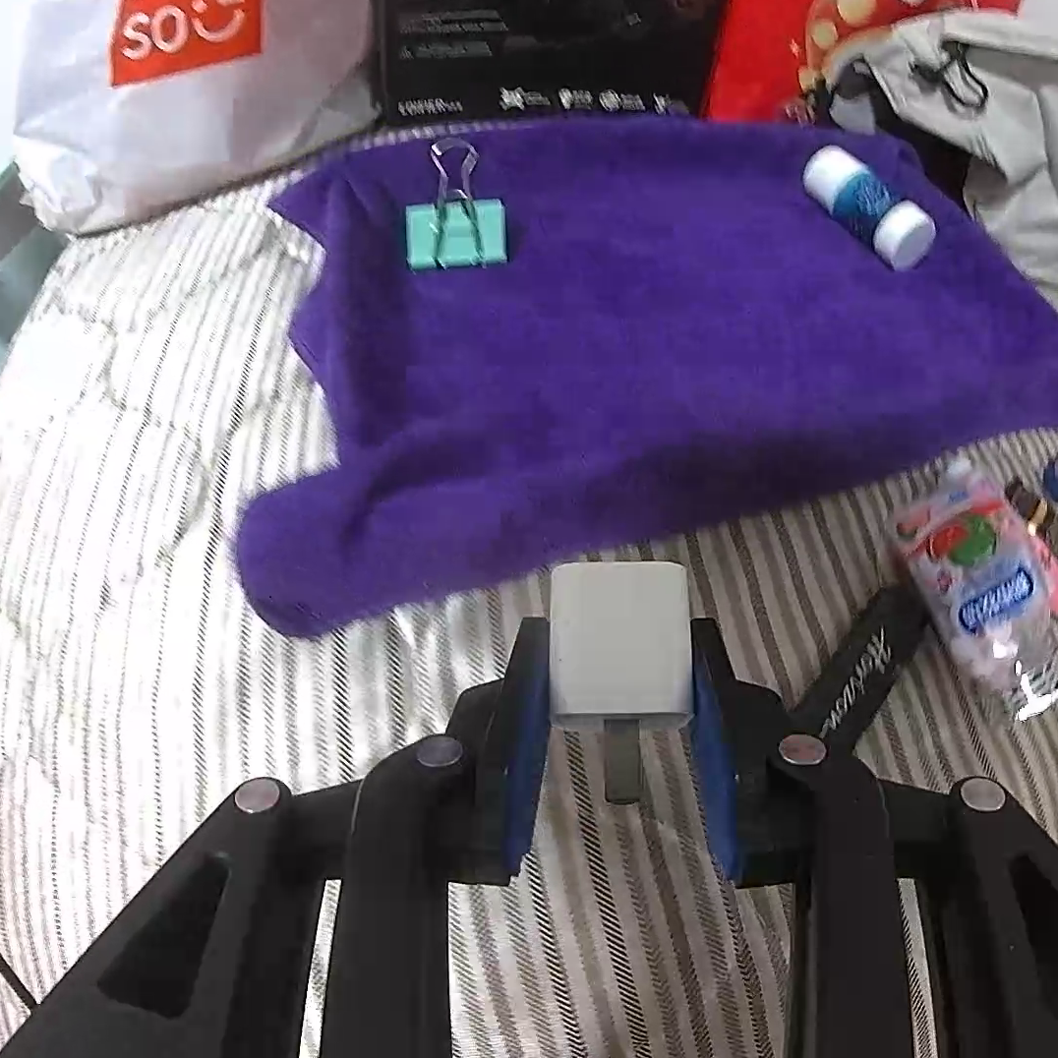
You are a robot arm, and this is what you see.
Question: Using a heat-style depth colormap where near is light and far is dark, would the green binder clip or the white charger block seen at column 617, row 617 be the darker patch? Answer the white charger block seen at column 617, row 617 or the green binder clip.
Answer: the green binder clip

Question: If you set aside whichever of the white charger block seen at column 617, row 617 and the green binder clip is farther from the camera, is the white charger block seen at column 617, row 617 what remains?
Answer: yes

